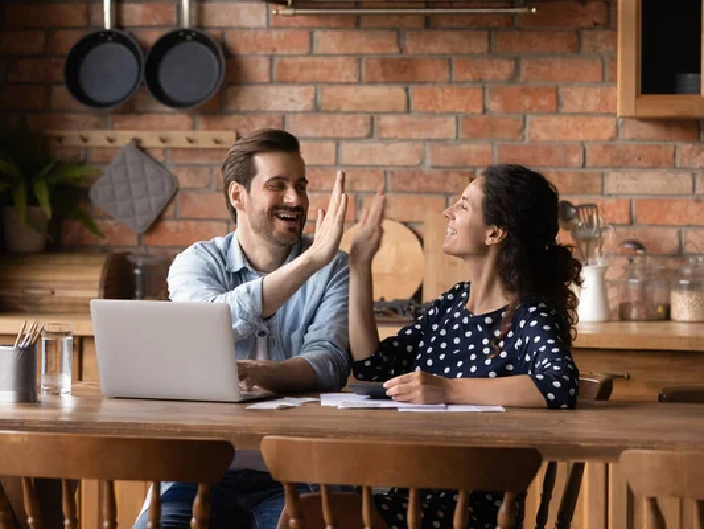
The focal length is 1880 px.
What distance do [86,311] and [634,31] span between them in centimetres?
208

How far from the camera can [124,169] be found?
271 inches

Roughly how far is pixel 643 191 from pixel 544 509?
2.84 meters

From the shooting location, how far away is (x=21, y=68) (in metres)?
6.95

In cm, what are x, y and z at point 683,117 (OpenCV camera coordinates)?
(108, -48, 609)

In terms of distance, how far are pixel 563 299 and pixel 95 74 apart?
10.5 ft

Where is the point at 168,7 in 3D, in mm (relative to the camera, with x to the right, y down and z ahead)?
(-667, -933, 6817)

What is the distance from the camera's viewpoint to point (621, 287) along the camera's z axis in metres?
6.37

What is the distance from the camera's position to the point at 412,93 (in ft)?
21.8

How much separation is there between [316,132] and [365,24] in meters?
0.42

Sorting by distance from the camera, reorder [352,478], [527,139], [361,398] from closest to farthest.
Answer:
[352,478]
[361,398]
[527,139]

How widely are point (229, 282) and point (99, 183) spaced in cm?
247

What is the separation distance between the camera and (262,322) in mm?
4328

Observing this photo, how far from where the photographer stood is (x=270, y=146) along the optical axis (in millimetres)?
4558

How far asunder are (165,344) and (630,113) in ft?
9.07

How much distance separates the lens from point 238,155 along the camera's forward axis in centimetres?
460

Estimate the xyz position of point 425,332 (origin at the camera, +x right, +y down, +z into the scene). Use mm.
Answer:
(170, 156, 4315)

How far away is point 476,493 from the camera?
12.3 ft

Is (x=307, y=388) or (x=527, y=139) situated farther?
(x=527, y=139)

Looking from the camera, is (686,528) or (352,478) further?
(686,528)

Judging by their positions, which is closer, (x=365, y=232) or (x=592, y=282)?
(x=365, y=232)

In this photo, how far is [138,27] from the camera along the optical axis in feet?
22.5

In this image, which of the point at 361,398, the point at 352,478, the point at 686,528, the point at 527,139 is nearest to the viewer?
the point at 352,478
